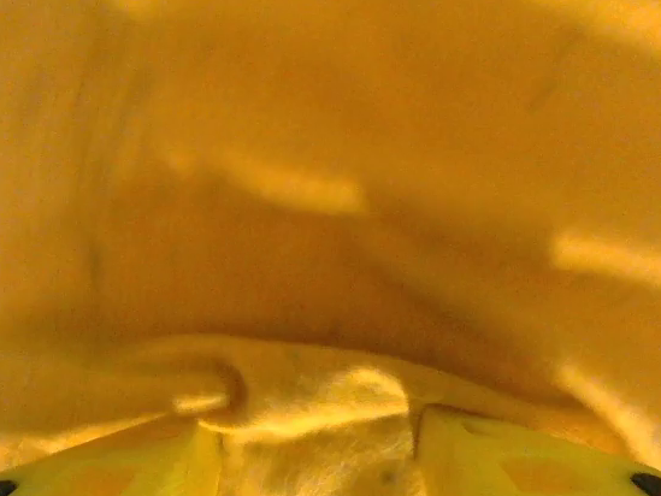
Input: If I'm looking through this camera, how far away is point (135, 397)? Give it in millimetres. Just the number.
Output: 84
Input: Guess how far point (87, 25) is from the lens. Give it in millimetres. Just the number.
Output: 75
Input: depth of point (299, 17)
Give it in millimetres. Just the number.
Output: 74
Input: Nearer to camera: point (229, 435), or point (491, 461)?
Output: point (491, 461)
Input: Tell me the distance from the viewpoint to point (257, 158). Give it in millimetres. Just the number.
Output: 78
Input: how far away is point (176, 289) from the camera in this shot
Give it in millimetres. Just the number.
Output: 84
Input: Point (176, 289) is how far from point (299, 17)? Give it in millimetres. Just the number.
Output: 50
